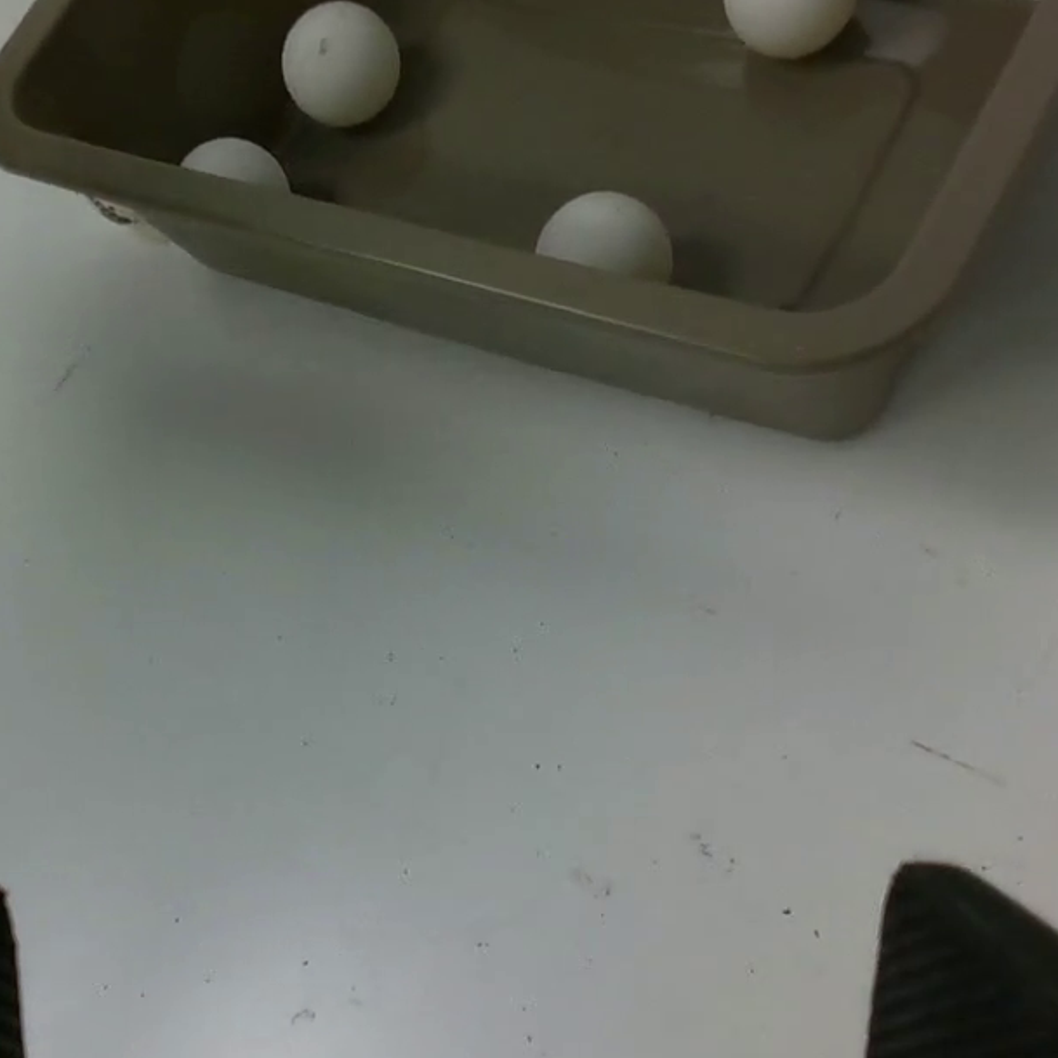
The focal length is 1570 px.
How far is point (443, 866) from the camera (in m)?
0.42
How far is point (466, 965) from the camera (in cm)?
40.5
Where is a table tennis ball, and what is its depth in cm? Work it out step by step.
Position in the image: (336, 59)
Edge pixels: (341, 2), (341, 125)
Size in the image = 125 - 2 = 123 px
Physical size ≈ 4.0 cm
Depth = focal length · physical size / size in the image = 1570 · 4.0 / 123 = 51.1 cm
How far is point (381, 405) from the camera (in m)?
0.50
